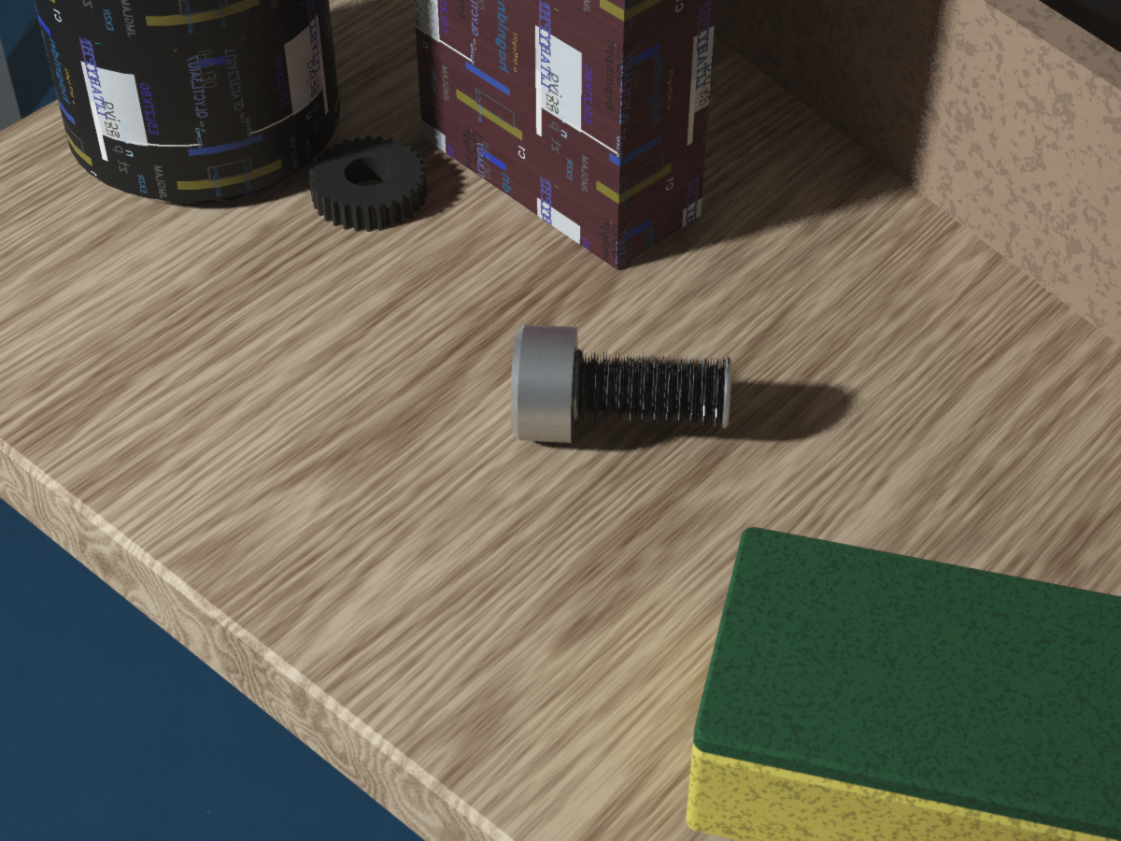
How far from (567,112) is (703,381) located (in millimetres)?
95

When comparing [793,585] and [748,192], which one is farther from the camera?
[748,192]

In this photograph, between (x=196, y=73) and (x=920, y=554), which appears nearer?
(x=920, y=554)

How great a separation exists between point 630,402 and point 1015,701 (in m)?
0.138

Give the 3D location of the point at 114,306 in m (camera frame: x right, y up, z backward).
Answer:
(-0.130, 0.033, -0.535)

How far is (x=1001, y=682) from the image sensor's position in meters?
0.395

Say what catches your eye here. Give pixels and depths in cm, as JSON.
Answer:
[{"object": "gear", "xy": [373, 200], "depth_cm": 55.4}]

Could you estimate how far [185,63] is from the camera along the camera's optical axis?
1.718 ft

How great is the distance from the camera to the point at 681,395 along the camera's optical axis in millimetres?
482

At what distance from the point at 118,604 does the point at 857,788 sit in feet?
4.320

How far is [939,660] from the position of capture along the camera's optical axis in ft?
1.309

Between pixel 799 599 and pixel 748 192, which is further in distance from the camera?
pixel 748 192

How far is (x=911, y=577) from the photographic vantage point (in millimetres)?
415

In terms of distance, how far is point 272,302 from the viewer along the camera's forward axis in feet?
1.758

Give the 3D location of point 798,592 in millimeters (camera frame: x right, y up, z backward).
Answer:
(53, -39, -412)

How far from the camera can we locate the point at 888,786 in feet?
1.247

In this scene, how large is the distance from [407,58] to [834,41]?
145 mm

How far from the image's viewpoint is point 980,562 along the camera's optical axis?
467 millimetres
